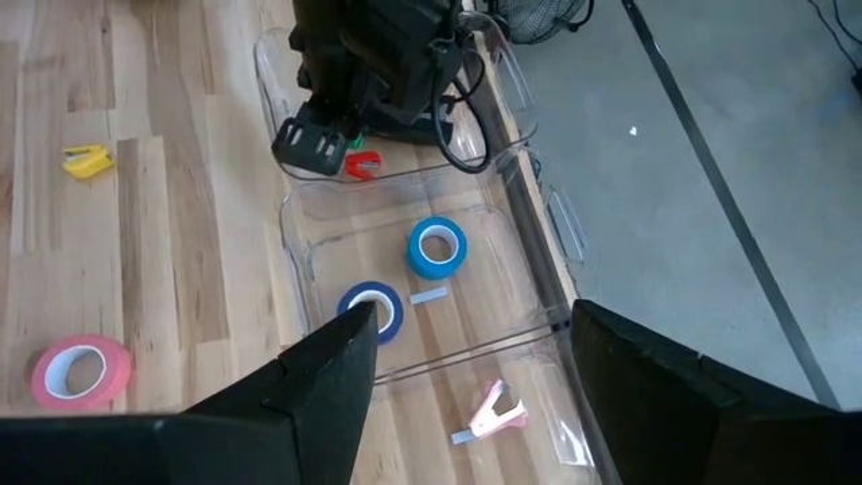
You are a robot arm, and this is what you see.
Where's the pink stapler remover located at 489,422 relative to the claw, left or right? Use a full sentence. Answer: The pink stapler remover located at 489,422 lies to the gripper's right.
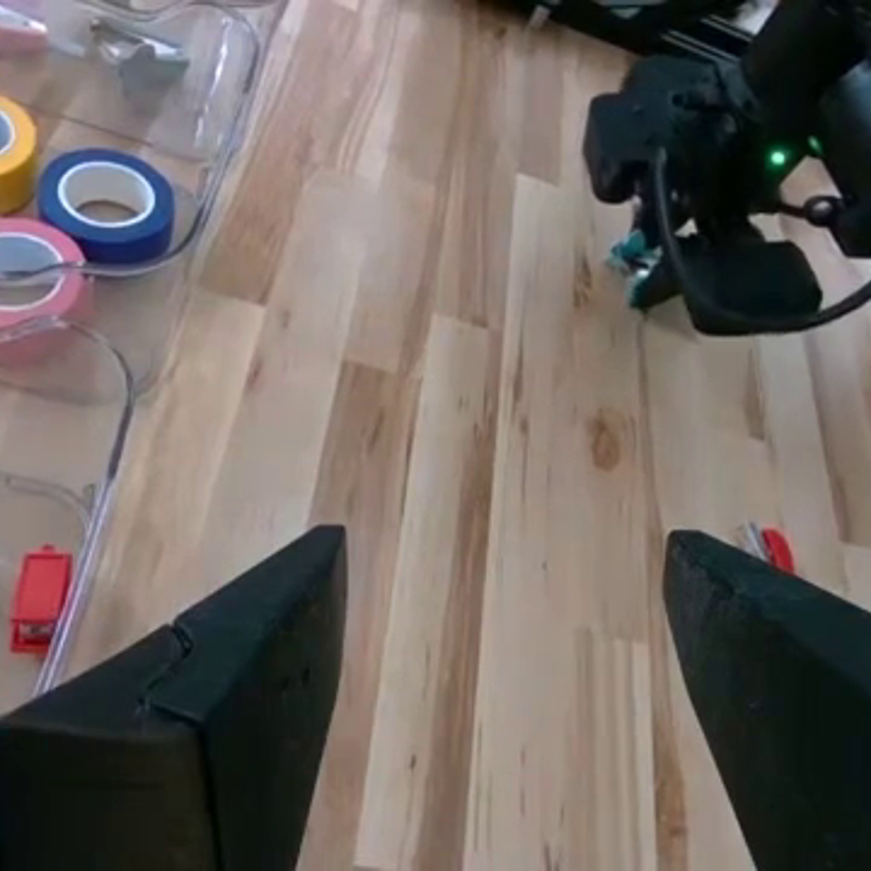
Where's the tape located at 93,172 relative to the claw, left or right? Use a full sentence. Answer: The tape located at 93,172 lies to the gripper's left.
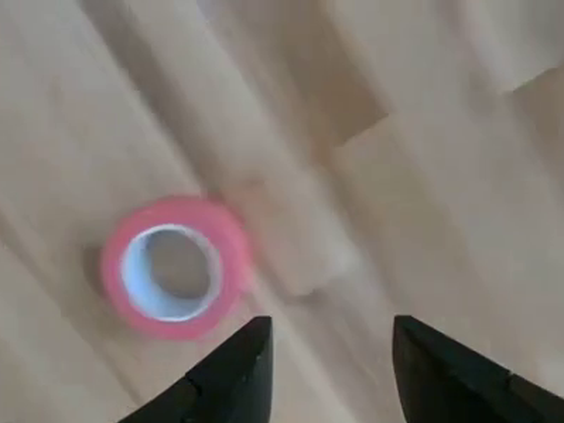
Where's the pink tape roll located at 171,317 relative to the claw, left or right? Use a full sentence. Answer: The pink tape roll located at 171,317 lies to the gripper's left.
